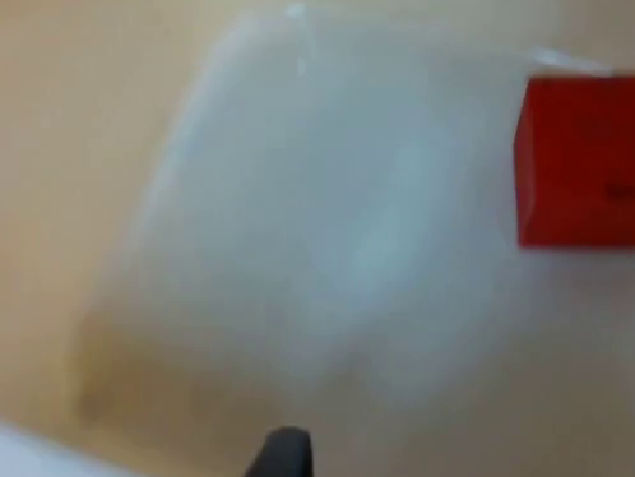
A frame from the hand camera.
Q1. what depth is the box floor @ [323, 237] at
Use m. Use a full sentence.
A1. The box floor @ [323, 237] is at a depth of 0.304 meters.

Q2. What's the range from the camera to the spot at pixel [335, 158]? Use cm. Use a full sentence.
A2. The camera is separated from the spot at pixel [335, 158] by 31.5 centimeters.

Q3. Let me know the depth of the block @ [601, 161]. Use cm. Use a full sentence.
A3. The block @ [601, 161] appears at a camera distance of 24.8 centimeters.

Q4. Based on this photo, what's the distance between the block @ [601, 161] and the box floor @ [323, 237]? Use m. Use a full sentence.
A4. The 3D distance between the block @ [601, 161] and the box floor @ [323, 237] comes to 0.107 meters.

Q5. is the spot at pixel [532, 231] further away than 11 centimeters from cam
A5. yes

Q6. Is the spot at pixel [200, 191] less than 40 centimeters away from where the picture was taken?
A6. yes

